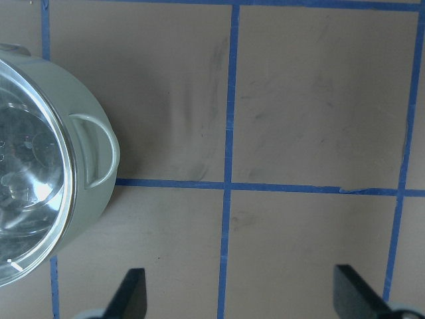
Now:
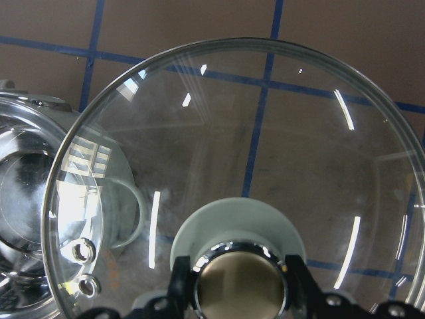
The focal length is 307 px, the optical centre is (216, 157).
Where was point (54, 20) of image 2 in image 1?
out of view
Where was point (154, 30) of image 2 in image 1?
out of view
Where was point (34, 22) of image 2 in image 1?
out of view
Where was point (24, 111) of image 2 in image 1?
out of view
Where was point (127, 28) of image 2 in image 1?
out of view
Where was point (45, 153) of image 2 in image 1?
[12, 105]
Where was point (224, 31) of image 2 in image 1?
out of view
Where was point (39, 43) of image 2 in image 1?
out of view
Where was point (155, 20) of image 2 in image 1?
out of view
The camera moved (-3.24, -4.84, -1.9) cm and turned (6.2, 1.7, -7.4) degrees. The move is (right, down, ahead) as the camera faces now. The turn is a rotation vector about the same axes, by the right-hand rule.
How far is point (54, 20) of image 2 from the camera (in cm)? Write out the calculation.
Same point in image 1: out of view, so can't triangulate
Estimated depth ≈ 41.7 cm
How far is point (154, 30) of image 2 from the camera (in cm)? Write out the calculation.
Same point in image 1: out of view, so can't triangulate
Estimated depth ≈ 41.9 cm
